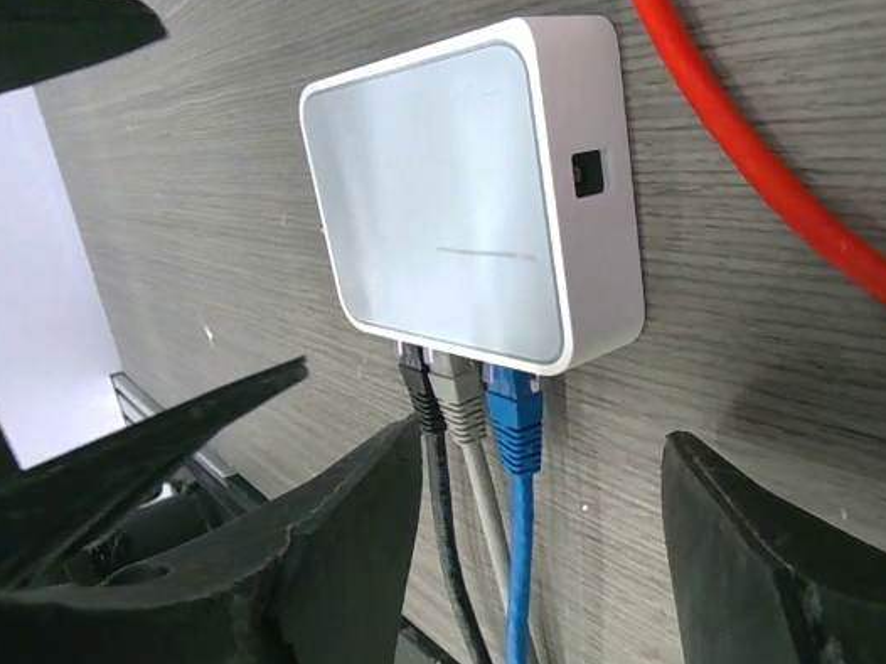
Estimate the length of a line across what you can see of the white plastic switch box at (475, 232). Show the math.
Actual size ≈ 6.8 cm
Endpoints: (454, 38), (489, 360)
Apparent size = √((489 − 454)² + (360 − 38)²) = 324 px
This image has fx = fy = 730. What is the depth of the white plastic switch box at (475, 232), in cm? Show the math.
Depth = focal length × actual size ÷ apparent size = 730 × 6.8 ÷ 324 = 15.3 cm
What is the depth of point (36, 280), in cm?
66.9
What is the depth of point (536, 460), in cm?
18.7
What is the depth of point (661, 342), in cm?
15.7
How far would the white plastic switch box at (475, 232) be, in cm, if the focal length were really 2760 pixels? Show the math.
Depth = focal length × actual size ÷ apparent size = 2760 × 6.8 ÷ 324 = 57.9 cm
